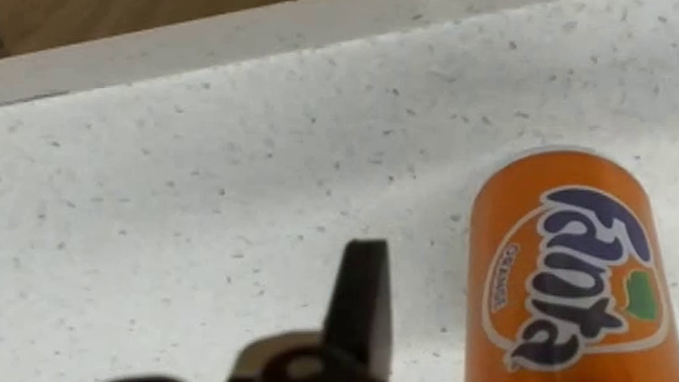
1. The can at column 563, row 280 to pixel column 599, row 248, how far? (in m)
Approx. 0.017 meters.
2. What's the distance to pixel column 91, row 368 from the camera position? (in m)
Approx. 0.363 meters.
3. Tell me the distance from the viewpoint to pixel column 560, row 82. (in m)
Approx. 0.257 meters.
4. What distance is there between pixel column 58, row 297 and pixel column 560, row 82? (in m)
Approx. 0.193 meters.
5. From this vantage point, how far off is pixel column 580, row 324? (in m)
Approx. 0.211 meters.
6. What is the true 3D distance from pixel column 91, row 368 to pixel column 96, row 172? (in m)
Approx. 0.096 meters.
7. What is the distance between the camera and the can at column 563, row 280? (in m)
Approx. 0.223 meters.
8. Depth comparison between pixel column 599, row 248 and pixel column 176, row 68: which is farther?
Pixel column 176, row 68.
